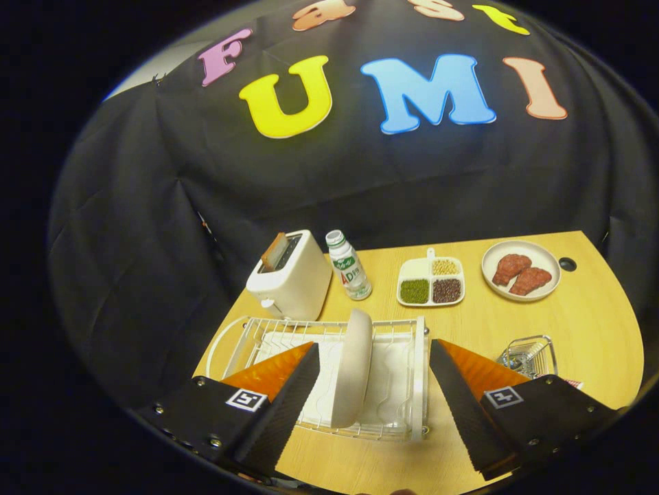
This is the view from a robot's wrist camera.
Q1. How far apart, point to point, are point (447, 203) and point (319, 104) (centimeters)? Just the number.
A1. 51.4

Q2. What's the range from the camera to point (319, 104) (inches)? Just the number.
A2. 20.1

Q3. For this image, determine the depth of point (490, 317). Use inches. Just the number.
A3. 13.2

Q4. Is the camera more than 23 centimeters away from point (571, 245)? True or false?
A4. true

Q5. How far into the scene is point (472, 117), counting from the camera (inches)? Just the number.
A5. 16.4

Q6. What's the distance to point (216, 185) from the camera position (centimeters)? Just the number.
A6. 75.0

